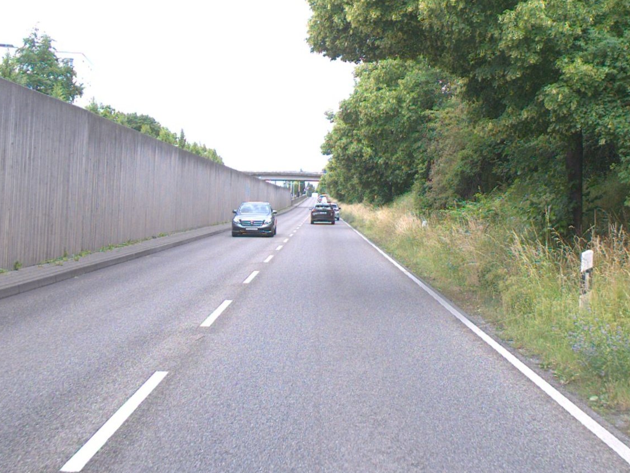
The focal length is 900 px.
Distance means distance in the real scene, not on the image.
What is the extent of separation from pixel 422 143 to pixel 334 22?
18495 millimetres

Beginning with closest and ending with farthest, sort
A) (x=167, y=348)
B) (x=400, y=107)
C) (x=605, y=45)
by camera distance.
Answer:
(x=167, y=348) < (x=605, y=45) < (x=400, y=107)

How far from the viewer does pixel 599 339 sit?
809 centimetres

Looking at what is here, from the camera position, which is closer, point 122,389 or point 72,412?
point 72,412

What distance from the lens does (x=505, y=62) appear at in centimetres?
1348

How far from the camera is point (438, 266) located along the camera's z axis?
20.8m

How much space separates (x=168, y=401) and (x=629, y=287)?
16.4 feet

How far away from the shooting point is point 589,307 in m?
9.01

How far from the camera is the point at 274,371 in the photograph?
8382mm

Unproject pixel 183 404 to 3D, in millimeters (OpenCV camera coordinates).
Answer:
(-992, 1216, 6896)

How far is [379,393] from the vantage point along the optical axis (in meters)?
7.36

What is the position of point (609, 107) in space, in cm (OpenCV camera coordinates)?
(414, -172, 1237)

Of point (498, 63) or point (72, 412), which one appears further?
point (498, 63)

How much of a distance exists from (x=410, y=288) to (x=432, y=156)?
1818 centimetres

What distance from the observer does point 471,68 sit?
1641 centimetres

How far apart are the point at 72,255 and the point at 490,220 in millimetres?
9882

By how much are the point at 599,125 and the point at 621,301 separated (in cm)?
378

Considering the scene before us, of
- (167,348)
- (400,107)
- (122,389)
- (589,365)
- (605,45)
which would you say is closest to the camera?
(122,389)

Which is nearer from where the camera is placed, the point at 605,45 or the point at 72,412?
the point at 72,412

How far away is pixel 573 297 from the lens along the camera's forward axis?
10.3m

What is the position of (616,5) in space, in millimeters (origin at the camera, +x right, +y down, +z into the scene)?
(4276, -3120, 12443)

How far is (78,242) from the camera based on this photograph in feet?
68.4

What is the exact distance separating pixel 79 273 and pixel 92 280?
921 mm
